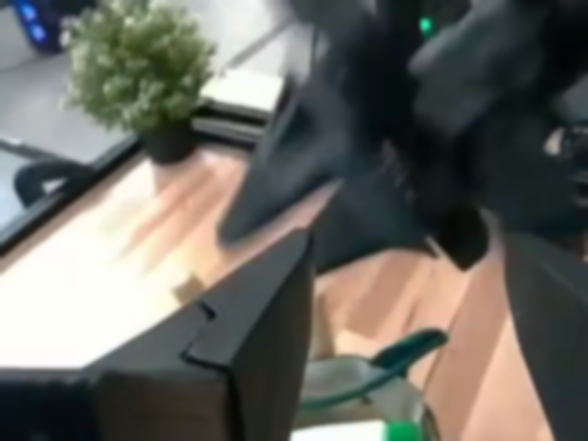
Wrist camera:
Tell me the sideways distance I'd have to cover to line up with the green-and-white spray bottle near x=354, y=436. 12 mm left
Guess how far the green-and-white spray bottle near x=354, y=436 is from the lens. 268 mm
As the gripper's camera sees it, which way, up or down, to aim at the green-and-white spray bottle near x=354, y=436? Down
